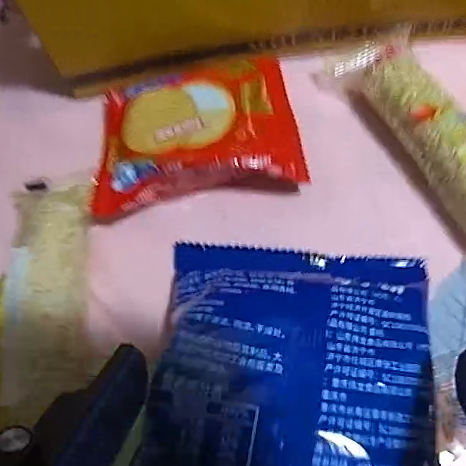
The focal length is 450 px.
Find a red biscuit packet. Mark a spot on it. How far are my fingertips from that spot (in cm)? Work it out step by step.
Where the fingertips would meet: pixel (296, 345), depth ≈ 13.1 cm
Red biscuit packet: pixel (215, 124), depth ≈ 16.8 cm
Ahead = object depth - fingertip depth = 16.8 - 13.1 = 3.7 cm
Right of the fingertips ≈ -3.1 cm
Down from the fingertips ≈ -7.4 cm
Distance = √(ahead² + right² + down²) = √(3.7² + (-3.1)² + (-7.4)²) = 8.8 cm
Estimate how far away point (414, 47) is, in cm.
20.9
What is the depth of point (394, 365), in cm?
12.4
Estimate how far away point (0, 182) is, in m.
0.182
